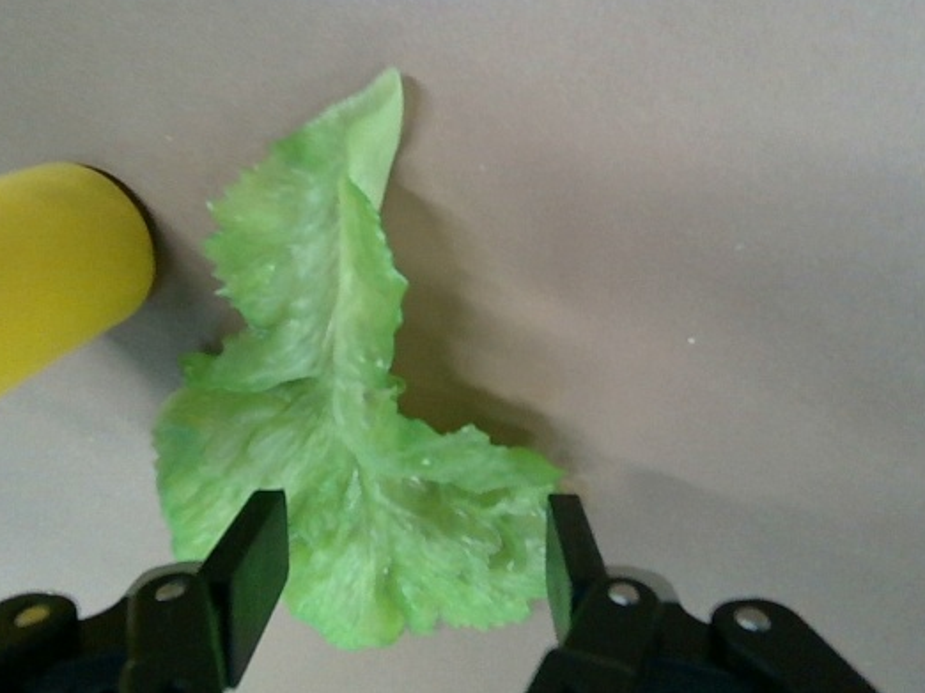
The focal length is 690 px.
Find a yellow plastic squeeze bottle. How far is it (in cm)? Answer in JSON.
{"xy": [22, 264], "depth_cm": 15.0}
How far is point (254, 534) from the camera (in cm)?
13.5
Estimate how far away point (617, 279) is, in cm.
16.2
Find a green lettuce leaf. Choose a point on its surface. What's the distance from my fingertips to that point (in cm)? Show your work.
Where the fingertips would meet: at (420, 527), depth ≈ 16.4 cm
Green lettuce leaf: at (415, 527), depth ≈ 17.0 cm
Ahead = object depth - fingertip depth = 17.0 - 16.4 = 0.6 cm
Right of the fingertips ≈ -0.2 cm
Down from the fingertips ≈ 0.2 cm
Distance = √(ahead² + right² + down²) = √(0.6² + (-0.2)² + 0.2²) = 0.7 cm
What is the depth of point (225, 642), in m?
0.12
